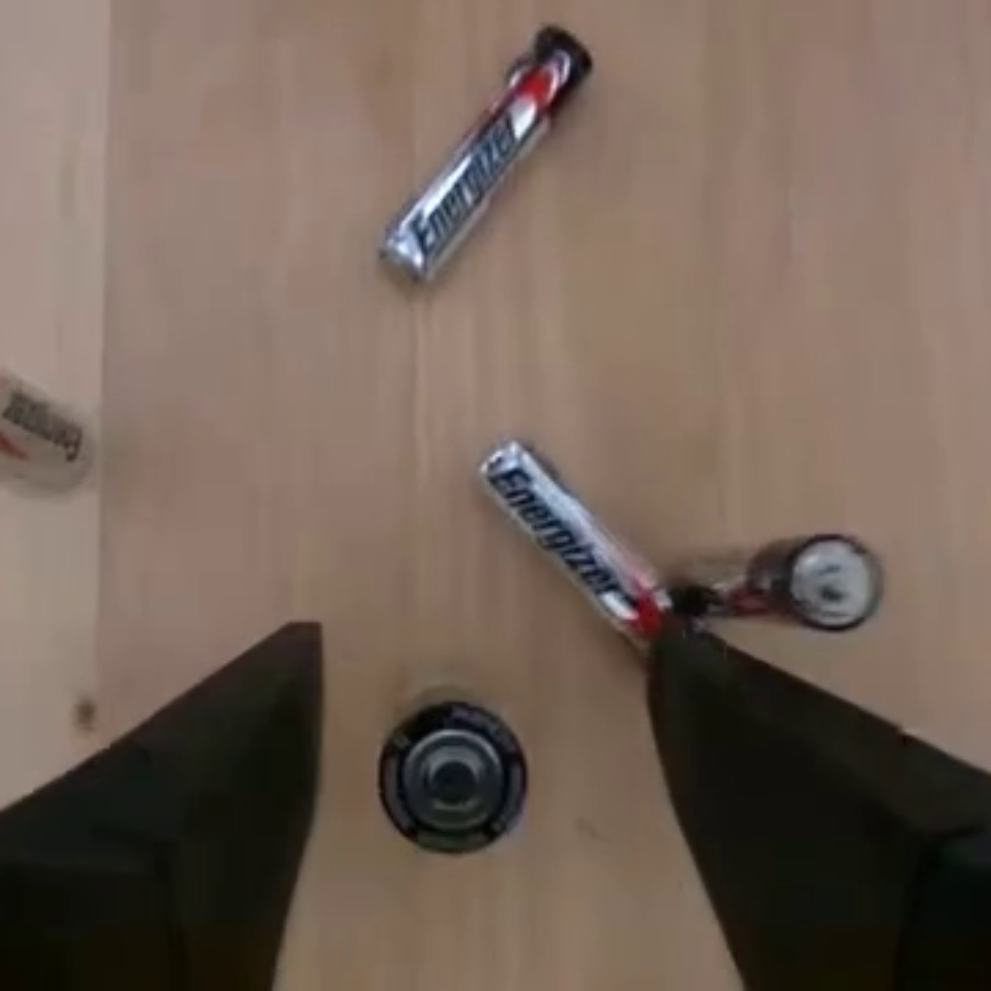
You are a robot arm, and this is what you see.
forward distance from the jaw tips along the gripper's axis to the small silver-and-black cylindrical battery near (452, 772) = 0.6cm
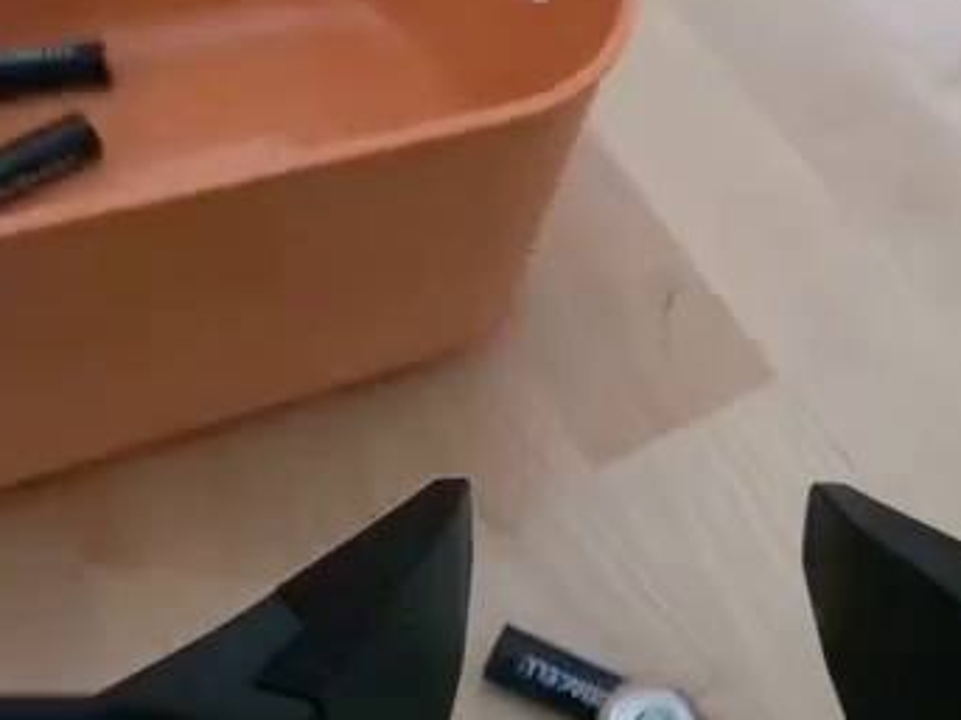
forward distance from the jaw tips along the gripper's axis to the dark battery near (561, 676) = 3.1cm
